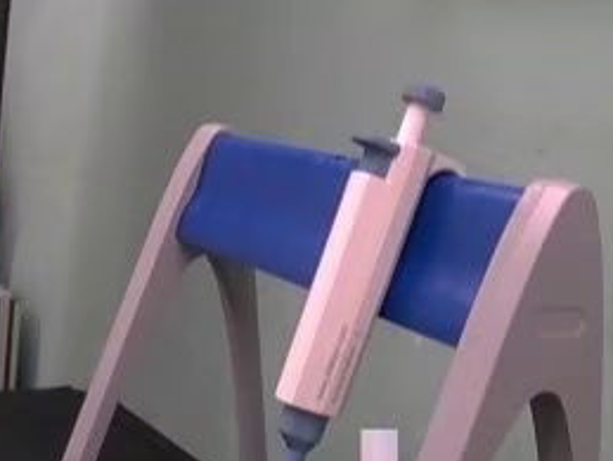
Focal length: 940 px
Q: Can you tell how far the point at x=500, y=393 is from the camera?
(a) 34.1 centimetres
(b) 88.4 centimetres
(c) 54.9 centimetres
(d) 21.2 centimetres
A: a
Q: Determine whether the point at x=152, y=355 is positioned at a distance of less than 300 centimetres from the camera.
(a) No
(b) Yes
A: b
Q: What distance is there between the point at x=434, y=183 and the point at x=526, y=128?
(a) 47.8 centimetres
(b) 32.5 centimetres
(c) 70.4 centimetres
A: a
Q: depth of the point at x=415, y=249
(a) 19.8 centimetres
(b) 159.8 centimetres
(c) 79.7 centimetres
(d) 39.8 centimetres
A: d
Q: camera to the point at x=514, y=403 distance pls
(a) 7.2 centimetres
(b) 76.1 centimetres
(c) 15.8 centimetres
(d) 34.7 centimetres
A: d
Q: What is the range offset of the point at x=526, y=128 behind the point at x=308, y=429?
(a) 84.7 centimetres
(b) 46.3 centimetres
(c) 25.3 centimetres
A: b
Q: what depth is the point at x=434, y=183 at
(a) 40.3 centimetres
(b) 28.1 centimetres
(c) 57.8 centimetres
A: a
